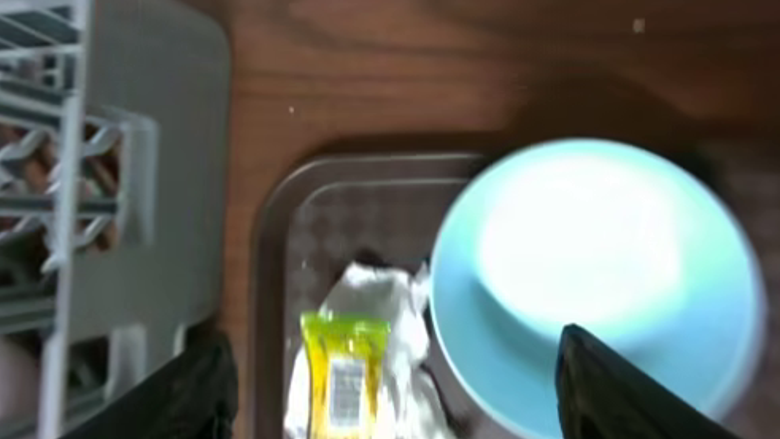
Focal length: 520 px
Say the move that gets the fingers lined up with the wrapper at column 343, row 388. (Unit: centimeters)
left by 2.0, down by 11.0
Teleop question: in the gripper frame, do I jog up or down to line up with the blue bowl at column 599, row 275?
down
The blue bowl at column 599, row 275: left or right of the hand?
right
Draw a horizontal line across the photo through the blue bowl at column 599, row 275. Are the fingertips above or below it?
below
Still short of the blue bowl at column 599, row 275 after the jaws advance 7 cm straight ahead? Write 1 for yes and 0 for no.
1
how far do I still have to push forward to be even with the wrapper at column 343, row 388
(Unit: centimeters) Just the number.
10.3
